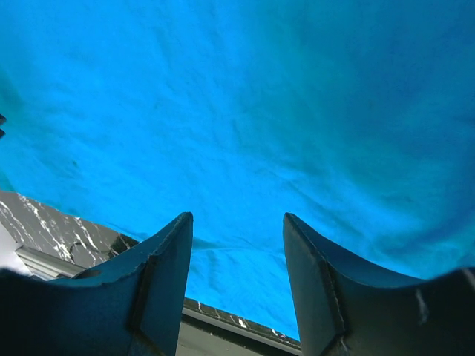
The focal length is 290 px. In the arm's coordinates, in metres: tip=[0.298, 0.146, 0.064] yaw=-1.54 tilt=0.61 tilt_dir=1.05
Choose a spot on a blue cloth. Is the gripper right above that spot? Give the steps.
Blue cloth: at (241, 113)
Spot straight below the gripper: (279, 174)
Gap right in the picture: about -0.027 m
Gap up in the picture: about 0.037 m
Picture right, in the arm's axes = (cos(yaw), sin(yaw)) = (cos(-1.54), sin(-1.54)) = (0.031, -1.000)
Picture up, in the arm's axes = (-sin(yaw), cos(yaw)) = (1.000, 0.031)
Move = gap right * picture right + gap up * picture up = -0.027 * (0.031, -1.000) + 0.037 * (1.000, 0.031) = (0.036, 0.028) m
Target = tip + move = (0.298, 0.146) + (0.036, 0.028) = (0.334, 0.174) m
Distance to move = sqrt(0.036^2 + 0.028^2) = 0.046 m
Lined up (within 0.02 m)? 0.046 >= 0.02, so no
